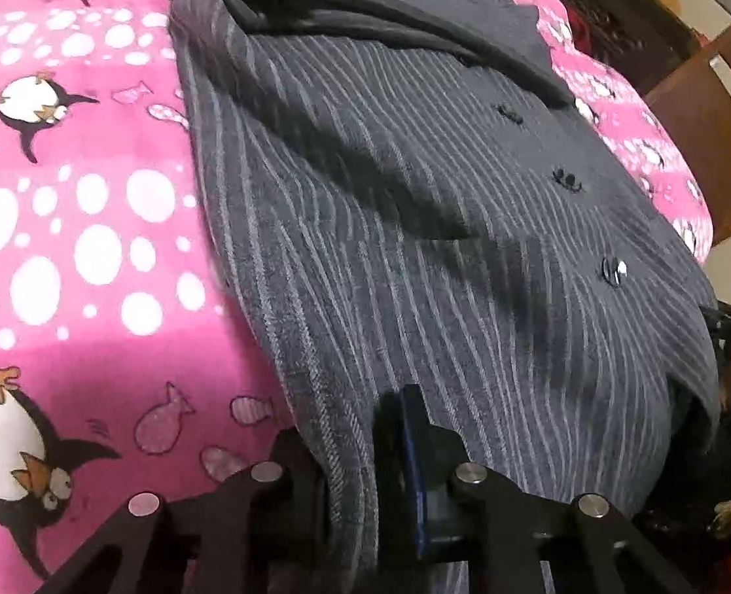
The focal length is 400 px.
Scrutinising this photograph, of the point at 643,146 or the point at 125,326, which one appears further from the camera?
the point at 643,146

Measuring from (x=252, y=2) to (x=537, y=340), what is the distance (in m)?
0.215

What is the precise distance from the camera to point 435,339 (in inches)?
5.11

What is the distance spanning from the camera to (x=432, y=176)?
0.489ft

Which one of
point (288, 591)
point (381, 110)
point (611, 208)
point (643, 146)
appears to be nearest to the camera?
point (288, 591)

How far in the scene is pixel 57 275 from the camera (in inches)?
3.85

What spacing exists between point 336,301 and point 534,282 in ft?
0.246

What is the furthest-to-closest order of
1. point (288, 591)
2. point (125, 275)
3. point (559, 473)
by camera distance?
point (559, 473) > point (125, 275) > point (288, 591)

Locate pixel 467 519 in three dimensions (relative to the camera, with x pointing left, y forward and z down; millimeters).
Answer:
(-21, 71, 45)

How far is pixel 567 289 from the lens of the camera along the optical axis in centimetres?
14.2

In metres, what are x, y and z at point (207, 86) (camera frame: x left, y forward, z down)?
(0.067, 0.145, -0.090)

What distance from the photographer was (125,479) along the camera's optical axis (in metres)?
0.085

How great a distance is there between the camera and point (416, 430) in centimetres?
9.5

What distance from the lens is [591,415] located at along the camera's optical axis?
15.0 centimetres

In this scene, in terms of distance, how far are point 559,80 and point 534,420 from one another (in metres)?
0.373

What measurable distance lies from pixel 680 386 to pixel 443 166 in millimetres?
195

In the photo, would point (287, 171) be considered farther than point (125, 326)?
Yes

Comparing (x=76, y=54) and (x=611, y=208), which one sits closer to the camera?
(x=76, y=54)

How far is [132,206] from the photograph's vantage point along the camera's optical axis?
4.71 inches

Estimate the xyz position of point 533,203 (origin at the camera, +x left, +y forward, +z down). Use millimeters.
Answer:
(-91, 202, -51)

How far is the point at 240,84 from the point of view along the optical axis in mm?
141

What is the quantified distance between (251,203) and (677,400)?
25.6cm

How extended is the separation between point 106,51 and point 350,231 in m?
0.160
